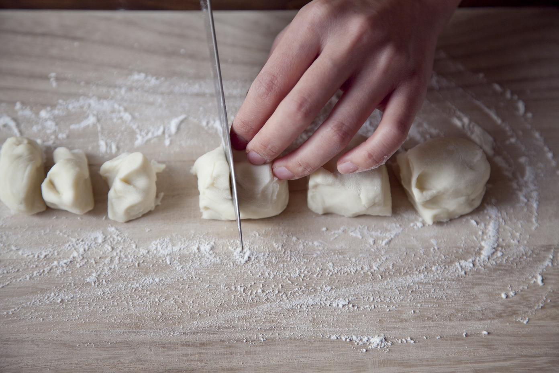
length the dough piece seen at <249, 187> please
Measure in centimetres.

Approx. 5.4 cm

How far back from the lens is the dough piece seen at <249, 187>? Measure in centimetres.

Approx. 22.0 cm

